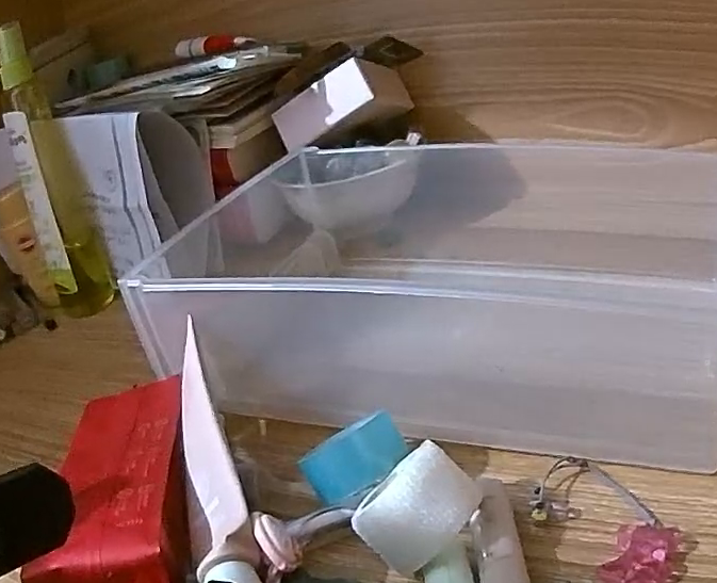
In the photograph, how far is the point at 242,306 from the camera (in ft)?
0.86

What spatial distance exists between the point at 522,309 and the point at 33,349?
0.38 metres

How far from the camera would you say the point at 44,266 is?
1.540 feet

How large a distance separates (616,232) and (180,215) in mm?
274

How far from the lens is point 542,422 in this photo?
231 millimetres

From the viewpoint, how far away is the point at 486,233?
37.3cm

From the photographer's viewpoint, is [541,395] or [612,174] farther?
[612,174]

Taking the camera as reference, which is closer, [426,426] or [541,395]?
[541,395]

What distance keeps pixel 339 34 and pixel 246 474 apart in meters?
0.34

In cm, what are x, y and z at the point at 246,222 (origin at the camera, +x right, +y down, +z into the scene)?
(-6.2, -3.8, 35.7)

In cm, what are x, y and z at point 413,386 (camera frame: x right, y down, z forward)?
(2.1, 3.6, 24.9)

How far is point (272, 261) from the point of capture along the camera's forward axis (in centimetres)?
37.7

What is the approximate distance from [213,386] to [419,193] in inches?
6.38

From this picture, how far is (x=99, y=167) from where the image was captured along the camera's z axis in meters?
0.42

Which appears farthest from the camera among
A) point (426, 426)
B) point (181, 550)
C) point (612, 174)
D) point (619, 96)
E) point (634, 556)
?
point (619, 96)

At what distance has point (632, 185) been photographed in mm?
319

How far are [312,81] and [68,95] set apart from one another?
24.6 centimetres

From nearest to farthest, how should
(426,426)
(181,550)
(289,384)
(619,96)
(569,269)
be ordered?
(181,550) → (426,426) → (289,384) → (569,269) → (619,96)

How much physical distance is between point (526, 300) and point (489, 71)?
289 mm

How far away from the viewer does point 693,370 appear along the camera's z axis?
0.623 feet

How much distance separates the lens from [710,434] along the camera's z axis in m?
0.20

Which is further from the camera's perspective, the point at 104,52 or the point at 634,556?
the point at 104,52

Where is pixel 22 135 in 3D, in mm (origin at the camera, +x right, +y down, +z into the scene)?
(-235, -113, 403)
